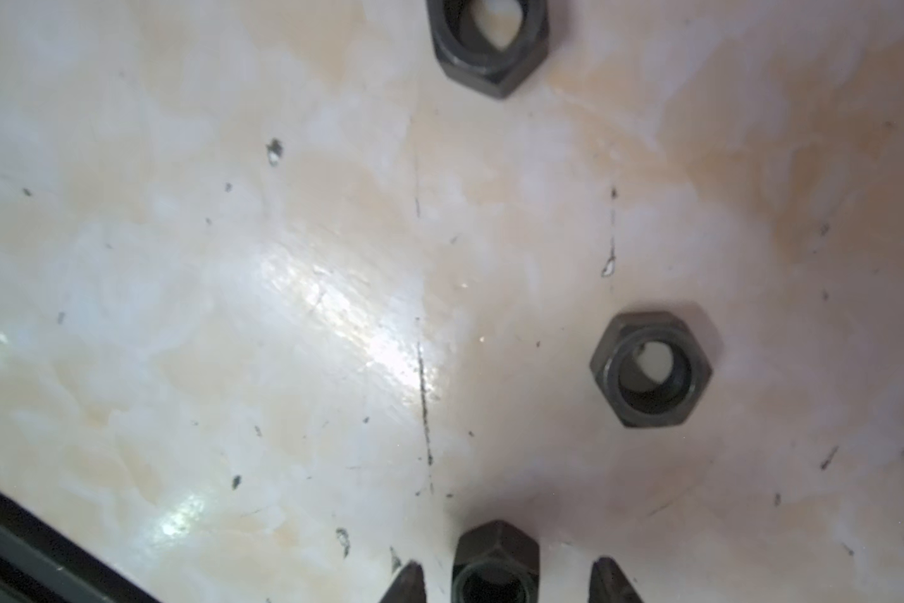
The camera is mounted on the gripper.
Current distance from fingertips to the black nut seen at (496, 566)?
Approx. 4mm
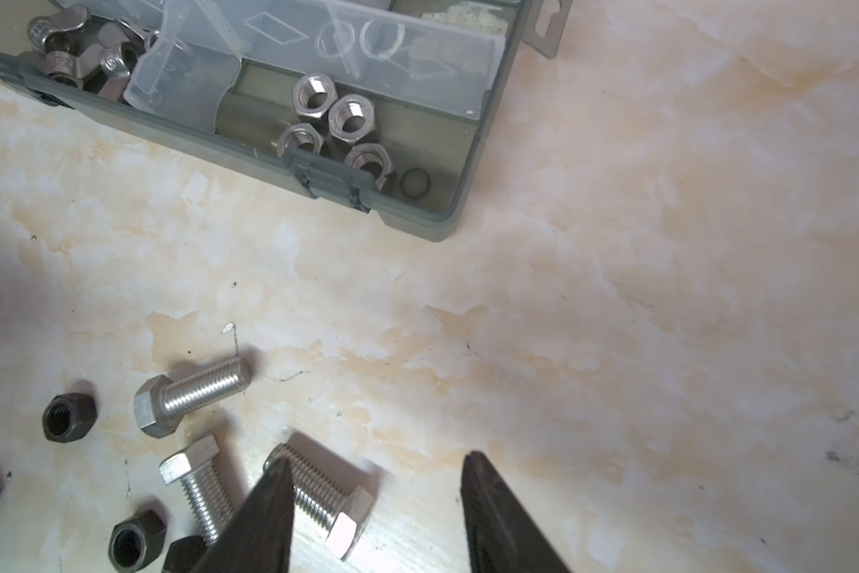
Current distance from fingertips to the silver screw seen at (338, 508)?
Approx. 79mm
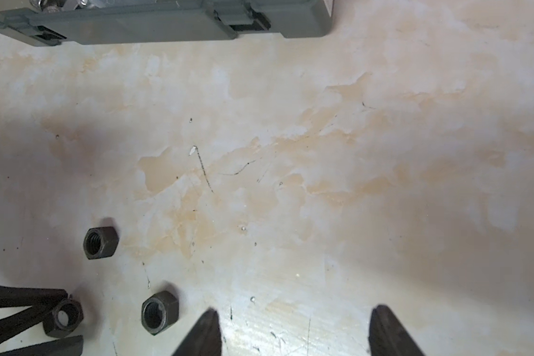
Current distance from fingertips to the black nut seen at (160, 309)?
Approx. 157mm
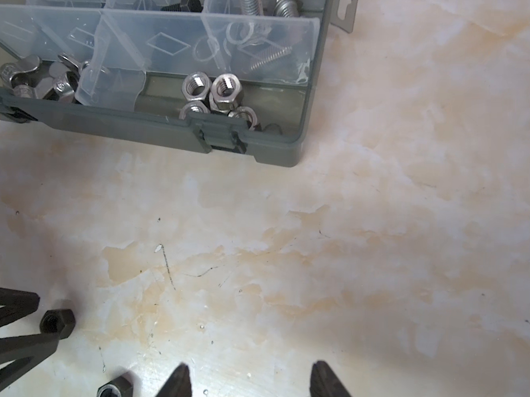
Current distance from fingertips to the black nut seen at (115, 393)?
Approx. 149mm
